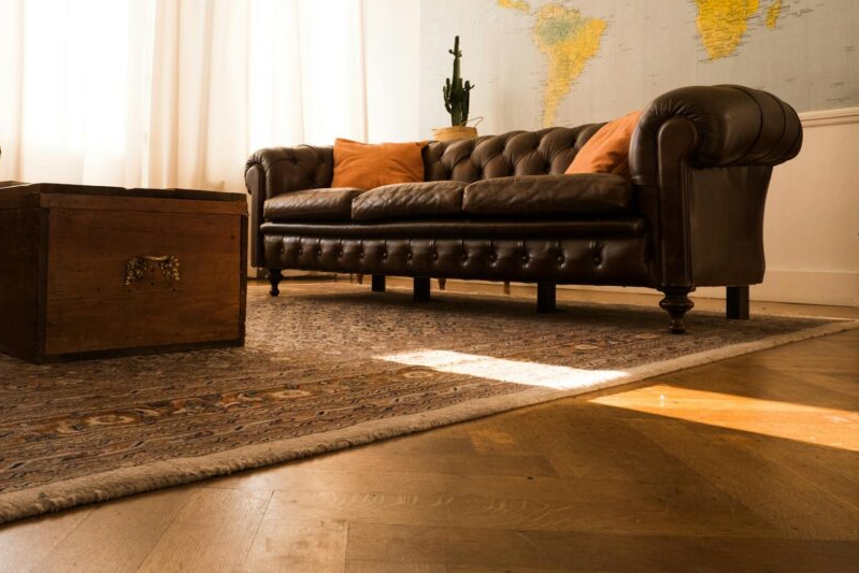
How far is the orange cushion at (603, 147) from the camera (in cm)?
268.4
